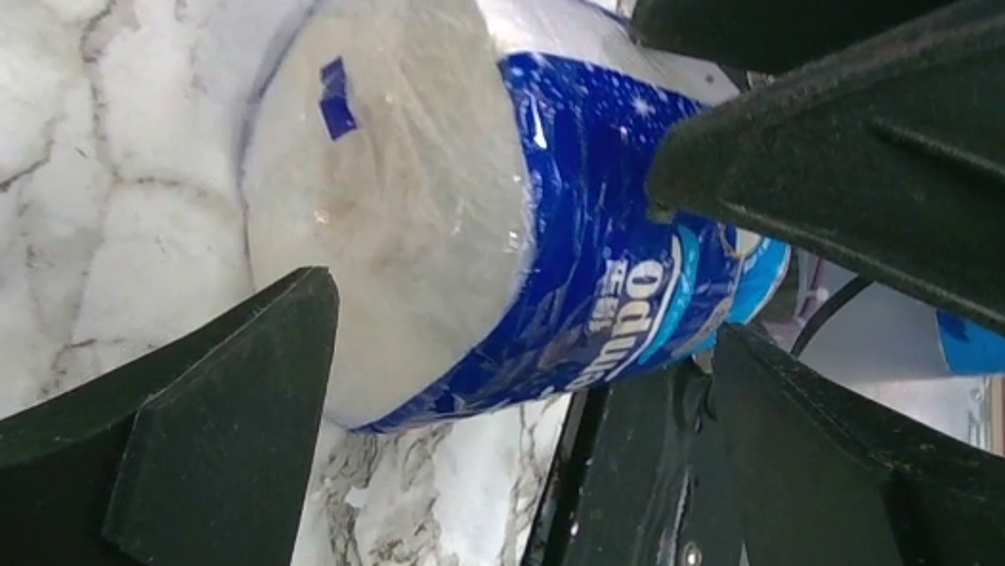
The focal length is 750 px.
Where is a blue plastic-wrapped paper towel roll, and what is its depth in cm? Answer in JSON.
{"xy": [461, 123], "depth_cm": 13.8}
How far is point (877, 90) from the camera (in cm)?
11.1
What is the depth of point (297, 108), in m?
0.176
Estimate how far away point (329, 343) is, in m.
0.139
